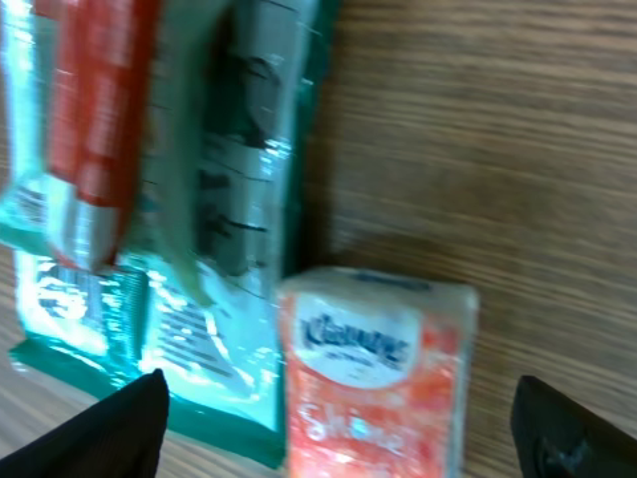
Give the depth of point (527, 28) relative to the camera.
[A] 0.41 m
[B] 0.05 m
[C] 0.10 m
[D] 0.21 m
C
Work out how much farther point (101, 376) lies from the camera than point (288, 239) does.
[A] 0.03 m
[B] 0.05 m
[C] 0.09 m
B
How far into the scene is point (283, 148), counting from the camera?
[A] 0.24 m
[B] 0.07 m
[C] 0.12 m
C
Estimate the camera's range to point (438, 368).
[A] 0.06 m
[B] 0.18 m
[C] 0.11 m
C
